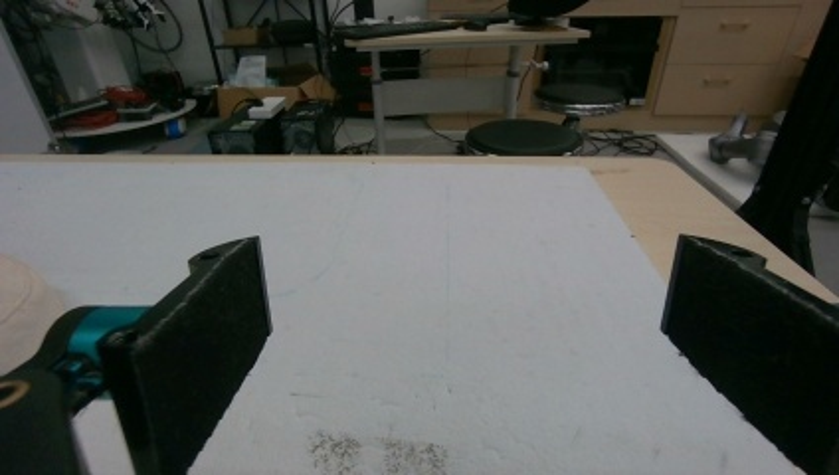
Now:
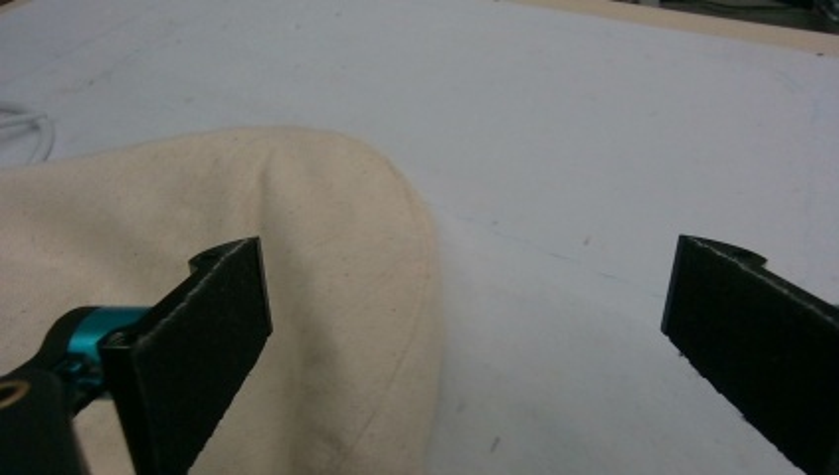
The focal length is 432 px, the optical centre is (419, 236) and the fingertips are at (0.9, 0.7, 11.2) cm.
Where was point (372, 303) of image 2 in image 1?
out of view
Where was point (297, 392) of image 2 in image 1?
out of view
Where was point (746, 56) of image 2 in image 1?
[332, 169]
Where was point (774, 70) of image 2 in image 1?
[346, 173]
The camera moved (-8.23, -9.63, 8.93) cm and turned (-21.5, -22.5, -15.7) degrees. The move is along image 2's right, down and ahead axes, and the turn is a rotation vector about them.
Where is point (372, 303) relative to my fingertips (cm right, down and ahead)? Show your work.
Same point in image 1: out of view, so can't triangulate
Estimated depth ≈ 14.9 cm
Right of the camera = (x − centre x) × depth ÷ focal length = (372 − 419) × 14.9 ÷ 432 = -1.6 cm
Down from the camera = (y − centre y) × depth ÷ focal length = (303 − 236) × 14.9 ÷ 432 = 2.3 cm
Offset = (right, down, depth) − fingertips = (-1.6, 2.3, 14.9) − (0.9, 0.7, 11.2) = (-2.5, 1.6, 3.7) cm
Would the fingertips close on that exact spot? no
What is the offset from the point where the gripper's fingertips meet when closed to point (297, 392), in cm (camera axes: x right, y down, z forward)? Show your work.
Same point in image 1: out of view, so can't triangulate
Estimated depth ≈ 14.0 cm
Right of the camera = (x − centre x) × depth ÷ focal length = (297 − 419) × 14.0 ÷ 432 = -4.0 cm
Down from the camera = (y − centre y) × depth ÷ focal length = (392 − 236) × 14.0 ÷ 432 = 5.1 cm
Offset = (right, down, depth) − fingertips = (-4.0, 5.1, 14.0) − (0.9, 0.7, 11.2) = (-4.9, 4.4, 2.8) cm
Would the fingertips close on that exact spot? no
